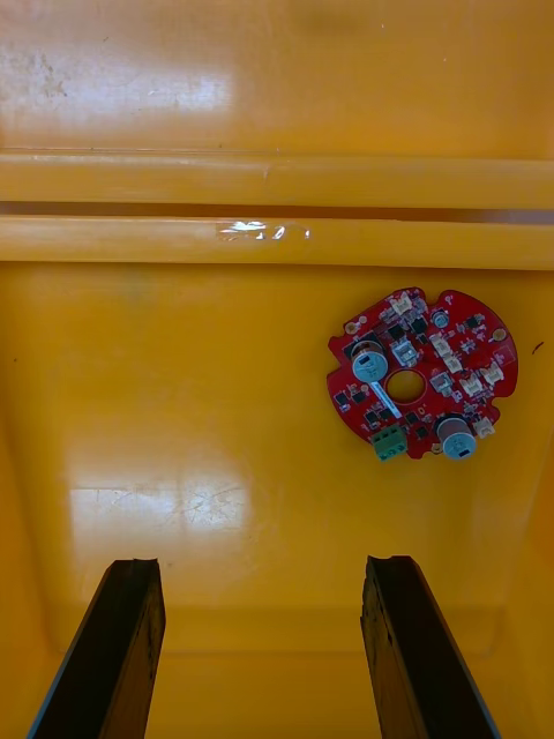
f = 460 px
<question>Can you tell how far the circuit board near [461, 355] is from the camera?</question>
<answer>216 mm.</answer>
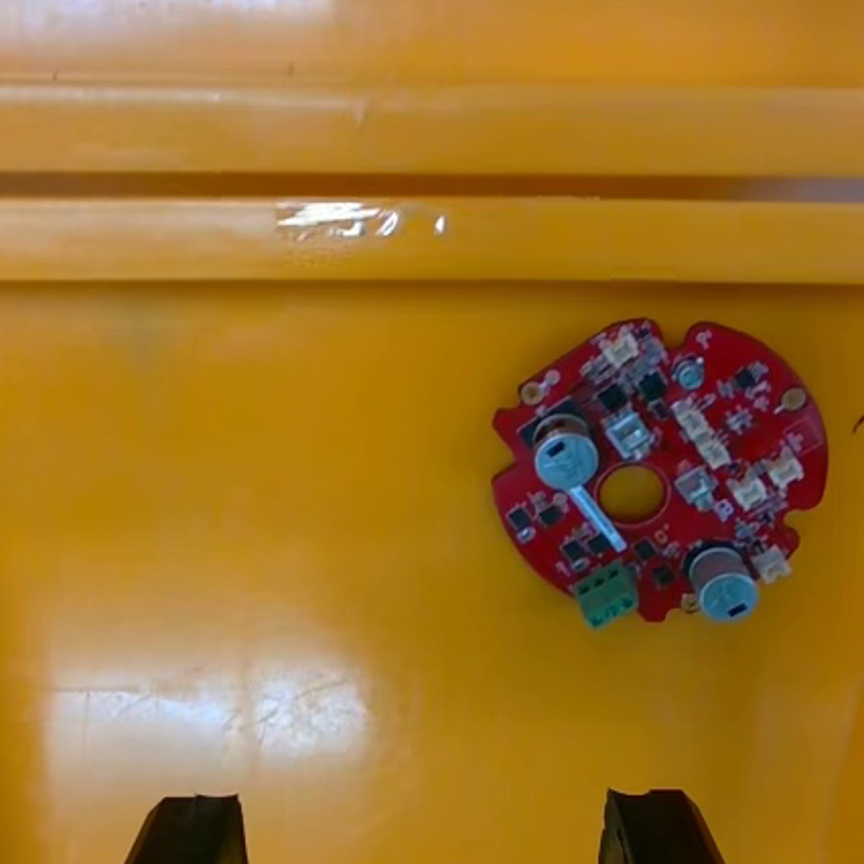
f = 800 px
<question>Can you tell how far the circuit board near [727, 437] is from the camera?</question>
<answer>215 mm.</answer>
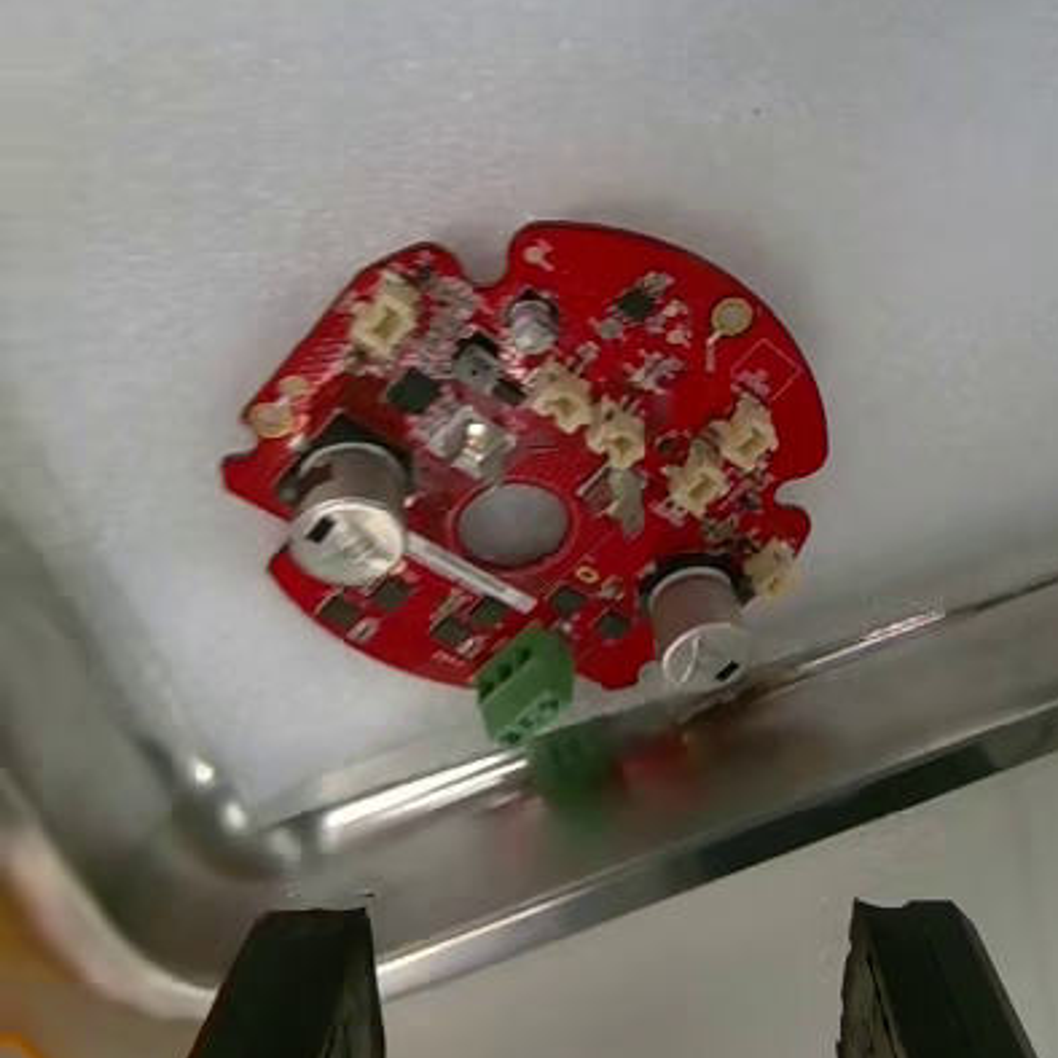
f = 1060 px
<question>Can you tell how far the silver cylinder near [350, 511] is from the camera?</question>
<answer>145 mm.</answer>
